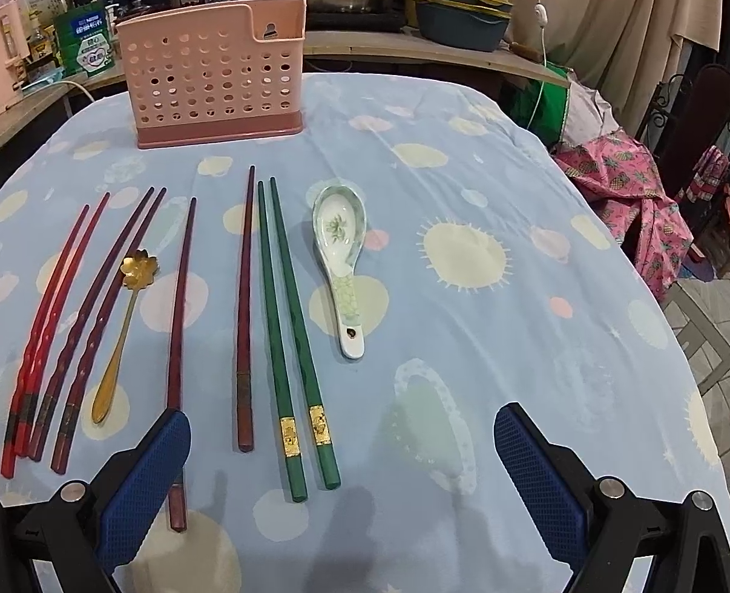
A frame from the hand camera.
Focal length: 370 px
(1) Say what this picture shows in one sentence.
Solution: Red, dark red and green chopsticks lie with two spoons on a table covered by a light blue patterned cloth, with a pink basket at the back.
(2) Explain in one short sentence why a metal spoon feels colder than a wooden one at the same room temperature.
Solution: Metal conducts heat away from your hand faster than wood does.
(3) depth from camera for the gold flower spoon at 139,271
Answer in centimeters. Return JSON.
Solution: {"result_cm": 21.2}
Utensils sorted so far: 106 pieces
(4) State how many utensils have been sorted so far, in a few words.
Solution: 106 pieces
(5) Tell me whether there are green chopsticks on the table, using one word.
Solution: Yes
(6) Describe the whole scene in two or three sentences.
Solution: A table with a light blue patterned cloth holds several chopsticks, a gold spoon with a flower-shaped bowl and a white spoon with a green design. A pink basket with holes stands at the back, in front of a wooden counter with various items on it. Two dark gripper fingers with blue pads reach in from the bottom of the view, and pink patterned fabric hangs at the right.
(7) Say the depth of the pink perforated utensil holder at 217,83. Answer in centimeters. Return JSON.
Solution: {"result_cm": 30.2}
